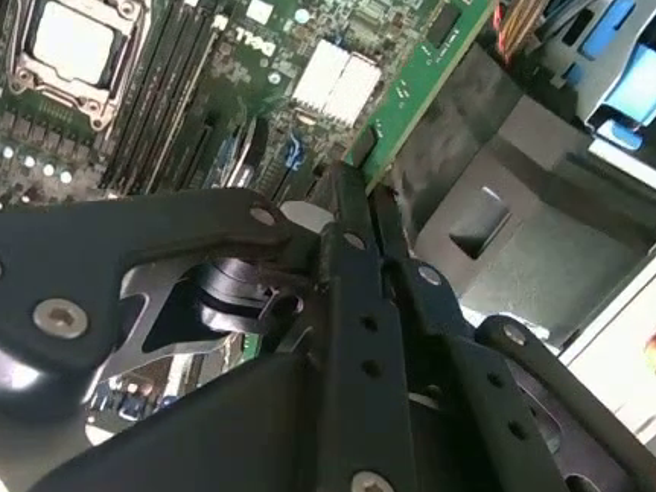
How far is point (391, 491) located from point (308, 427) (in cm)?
1.3

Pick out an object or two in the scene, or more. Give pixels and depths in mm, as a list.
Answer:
- ram (414, 87): 160 mm

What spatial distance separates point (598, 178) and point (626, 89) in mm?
41

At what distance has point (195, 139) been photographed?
1.327 ft

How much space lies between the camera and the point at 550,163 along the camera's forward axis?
10.57 inches

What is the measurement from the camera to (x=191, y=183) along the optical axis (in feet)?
1.40

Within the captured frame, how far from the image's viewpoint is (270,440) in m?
0.08

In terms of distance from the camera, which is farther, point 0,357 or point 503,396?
point 503,396

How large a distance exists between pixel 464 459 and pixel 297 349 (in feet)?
0.10

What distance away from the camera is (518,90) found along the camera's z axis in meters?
0.28

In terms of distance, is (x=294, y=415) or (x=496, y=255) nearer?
(x=294, y=415)

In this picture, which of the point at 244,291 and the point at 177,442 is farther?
the point at 244,291

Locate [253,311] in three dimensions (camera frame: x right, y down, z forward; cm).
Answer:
(-1.4, 1.2, 11.6)

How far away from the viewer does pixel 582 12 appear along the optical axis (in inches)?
11.93

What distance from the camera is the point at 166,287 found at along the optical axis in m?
0.10

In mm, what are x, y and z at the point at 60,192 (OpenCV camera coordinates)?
(-194, -39, 430)

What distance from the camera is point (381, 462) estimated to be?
70mm

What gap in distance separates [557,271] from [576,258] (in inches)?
0.41
